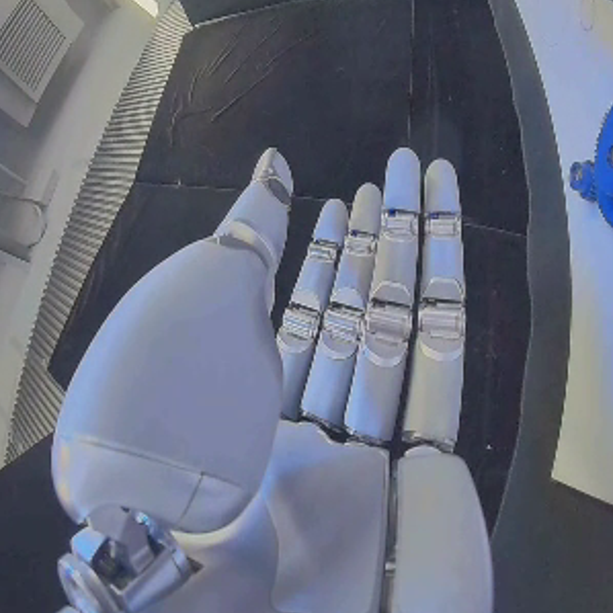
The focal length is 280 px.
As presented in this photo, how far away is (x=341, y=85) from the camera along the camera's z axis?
2.623 feet

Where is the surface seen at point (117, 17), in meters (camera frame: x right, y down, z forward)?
(-1.471, -1.917, 1.395)

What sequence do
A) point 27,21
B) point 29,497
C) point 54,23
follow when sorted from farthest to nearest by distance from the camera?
point 54,23, point 27,21, point 29,497

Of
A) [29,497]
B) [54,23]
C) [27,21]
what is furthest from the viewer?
[54,23]

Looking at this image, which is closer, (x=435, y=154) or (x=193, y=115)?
(x=435, y=154)

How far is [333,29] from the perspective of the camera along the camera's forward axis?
0.85m

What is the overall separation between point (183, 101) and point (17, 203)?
1509mm

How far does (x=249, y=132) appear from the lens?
85.5 cm

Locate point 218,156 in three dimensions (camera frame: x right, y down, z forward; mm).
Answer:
(-299, -419, 872)

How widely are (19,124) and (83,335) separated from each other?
1.66 m

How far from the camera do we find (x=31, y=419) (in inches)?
36.40

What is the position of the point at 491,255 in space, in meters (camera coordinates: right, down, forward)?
(0.489, -0.089, 0.657)

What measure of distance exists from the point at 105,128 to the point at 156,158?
662 mm

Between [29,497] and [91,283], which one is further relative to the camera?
[91,283]

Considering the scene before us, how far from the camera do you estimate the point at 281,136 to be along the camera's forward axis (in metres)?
0.82

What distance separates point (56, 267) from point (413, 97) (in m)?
1.74

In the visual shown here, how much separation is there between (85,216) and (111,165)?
0.26m

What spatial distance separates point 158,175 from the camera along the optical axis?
3.069 ft

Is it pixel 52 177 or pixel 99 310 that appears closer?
pixel 99 310

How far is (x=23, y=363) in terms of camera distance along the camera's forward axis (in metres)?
1.00

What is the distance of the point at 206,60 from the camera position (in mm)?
981

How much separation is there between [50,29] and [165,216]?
185.0 cm

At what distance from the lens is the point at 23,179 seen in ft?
3.91
